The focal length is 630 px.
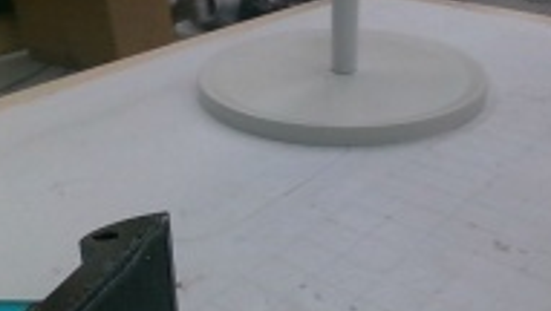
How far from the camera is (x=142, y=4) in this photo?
2.34 meters

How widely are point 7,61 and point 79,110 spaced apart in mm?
2321

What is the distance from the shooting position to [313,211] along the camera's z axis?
315 millimetres

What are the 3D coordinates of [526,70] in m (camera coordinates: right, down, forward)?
(0.198, -0.067, 0.484)

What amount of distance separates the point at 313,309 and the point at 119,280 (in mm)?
174

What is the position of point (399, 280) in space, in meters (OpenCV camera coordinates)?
(0.053, 0.054, 0.261)

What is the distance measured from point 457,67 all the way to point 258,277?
269 mm

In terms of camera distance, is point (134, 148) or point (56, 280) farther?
point (134, 148)

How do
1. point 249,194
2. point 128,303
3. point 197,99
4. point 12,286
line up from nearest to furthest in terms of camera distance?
point 128,303 → point 12,286 → point 249,194 → point 197,99

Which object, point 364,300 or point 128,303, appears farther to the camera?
point 364,300

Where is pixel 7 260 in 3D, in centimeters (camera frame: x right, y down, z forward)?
(-12.0, 4.8, 29.4)

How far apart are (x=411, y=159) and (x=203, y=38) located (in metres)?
0.29

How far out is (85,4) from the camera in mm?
2284

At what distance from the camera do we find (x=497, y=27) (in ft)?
1.94

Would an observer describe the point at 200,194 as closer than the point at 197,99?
Yes

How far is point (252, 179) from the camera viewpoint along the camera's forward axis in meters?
0.35

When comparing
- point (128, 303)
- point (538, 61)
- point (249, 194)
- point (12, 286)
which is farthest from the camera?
point (538, 61)

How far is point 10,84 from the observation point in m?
2.35

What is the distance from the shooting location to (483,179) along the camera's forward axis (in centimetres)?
33.4

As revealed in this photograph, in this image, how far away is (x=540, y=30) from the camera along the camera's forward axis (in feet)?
1.91

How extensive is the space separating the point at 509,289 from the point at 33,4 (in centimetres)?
246.6

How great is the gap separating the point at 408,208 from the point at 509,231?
0.05 meters

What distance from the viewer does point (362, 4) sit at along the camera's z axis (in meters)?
0.68
